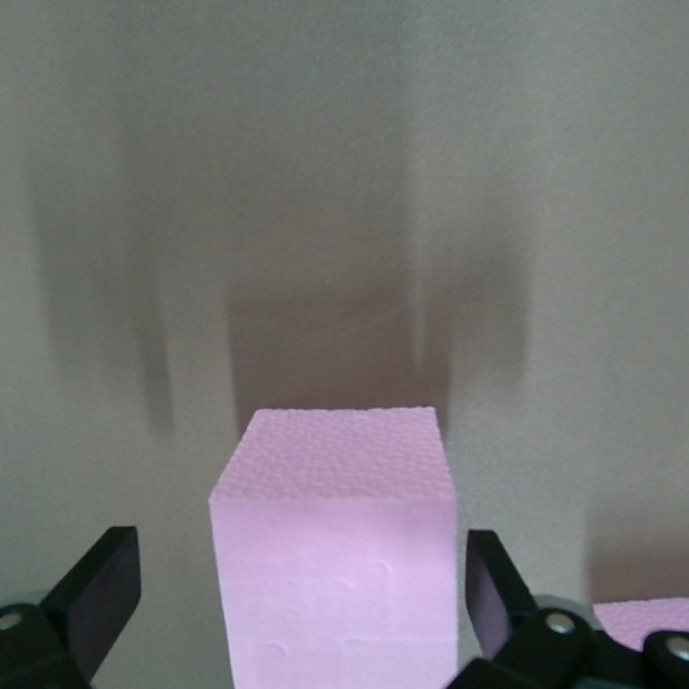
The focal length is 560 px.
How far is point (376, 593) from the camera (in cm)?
13.5
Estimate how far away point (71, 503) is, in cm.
20.5
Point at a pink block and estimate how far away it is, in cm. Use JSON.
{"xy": [335, 503], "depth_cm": 13.0}
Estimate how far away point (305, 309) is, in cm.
18.1
